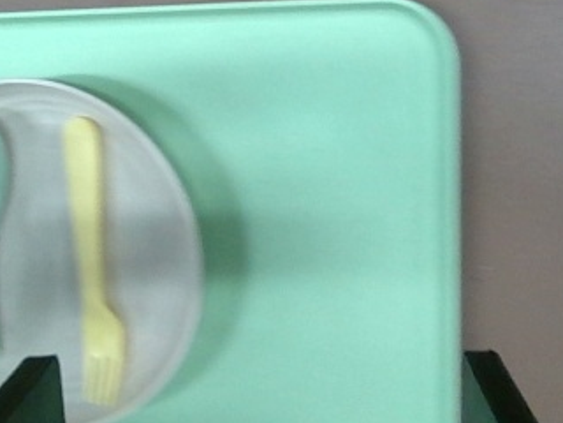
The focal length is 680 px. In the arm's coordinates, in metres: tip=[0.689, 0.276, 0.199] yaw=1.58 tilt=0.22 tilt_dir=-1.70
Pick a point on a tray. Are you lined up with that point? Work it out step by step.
Tray: pixel (322, 221)
Spot straight below the gripper: (367, 199)
Gap right in the image: about -0.024 m
Gap up in the image: about -0.013 m
Image right, in the arm's axes = (cos(yaw), sin(yaw)) = (cos(1.58), sin(1.58)) = (-0.009, 1.000)
Image up, in the arm's axes = (-sin(yaw), cos(yaw)) = (-1.000, -0.009)
Move = gap right * image right + gap up * image up = -0.024 * (-0.009, 1.000) + (-0.013) * (-1.000, -0.009) = (0.013, -0.024) m
Goal = tip + move = (0.689, 0.276) + (0.013, -0.024) = (0.702, 0.252) m
Distance to move = sqrt(0.013^2 + (-0.024)^2) = 0.027 m
Lined up (within 0.02 m)? 0.027 >= 0.02, so no
